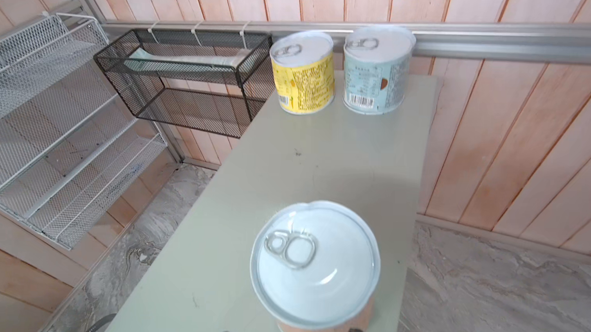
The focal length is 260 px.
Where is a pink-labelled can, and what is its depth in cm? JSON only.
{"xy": [317, 275], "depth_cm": 14.6}
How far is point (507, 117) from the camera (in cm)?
42.5
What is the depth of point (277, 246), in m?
0.161
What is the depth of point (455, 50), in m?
0.351
